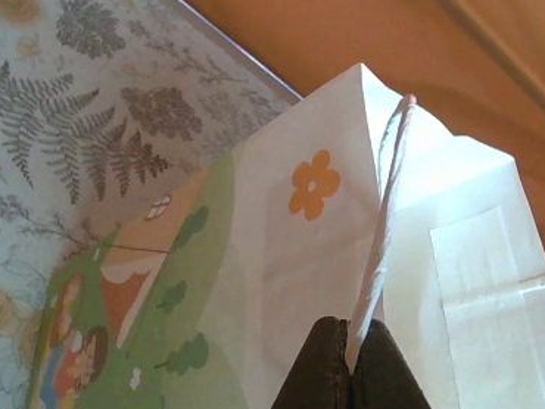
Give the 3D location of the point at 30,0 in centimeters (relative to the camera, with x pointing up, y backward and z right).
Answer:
(15.7, -44.7, -18.5)

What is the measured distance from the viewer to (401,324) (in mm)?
276

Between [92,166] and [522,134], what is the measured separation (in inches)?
18.05

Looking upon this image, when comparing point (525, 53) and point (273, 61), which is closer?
point (525, 53)

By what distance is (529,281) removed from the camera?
9.56 inches

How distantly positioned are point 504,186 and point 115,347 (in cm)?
19.5

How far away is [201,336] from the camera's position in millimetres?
228

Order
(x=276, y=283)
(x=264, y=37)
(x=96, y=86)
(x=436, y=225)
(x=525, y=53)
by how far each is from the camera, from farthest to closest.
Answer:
(x=264, y=37)
(x=525, y=53)
(x=96, y=86)
(x=436, y=225)
(x=276, y=283)

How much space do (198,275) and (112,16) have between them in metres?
0.329

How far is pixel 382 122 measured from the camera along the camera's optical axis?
0.646ft

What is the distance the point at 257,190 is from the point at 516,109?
46.5cm

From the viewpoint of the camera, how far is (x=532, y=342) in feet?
0.769

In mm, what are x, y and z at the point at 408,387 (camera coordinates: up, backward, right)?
(-22, -70, 16)

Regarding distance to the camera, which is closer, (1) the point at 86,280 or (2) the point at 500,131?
(1) the point at 86,280

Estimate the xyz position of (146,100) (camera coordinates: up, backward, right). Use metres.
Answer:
(0.087, -0.483, -0.103)

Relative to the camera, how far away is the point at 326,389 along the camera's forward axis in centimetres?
7.1

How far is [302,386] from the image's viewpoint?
7.2 cm

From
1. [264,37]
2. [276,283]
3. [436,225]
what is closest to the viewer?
[276,283]

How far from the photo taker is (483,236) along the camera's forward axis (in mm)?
263

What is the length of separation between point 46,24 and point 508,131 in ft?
1.568

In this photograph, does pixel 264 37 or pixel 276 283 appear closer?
pixel 276 283

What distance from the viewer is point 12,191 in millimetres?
389

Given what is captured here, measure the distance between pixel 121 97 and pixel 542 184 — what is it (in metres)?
0.499
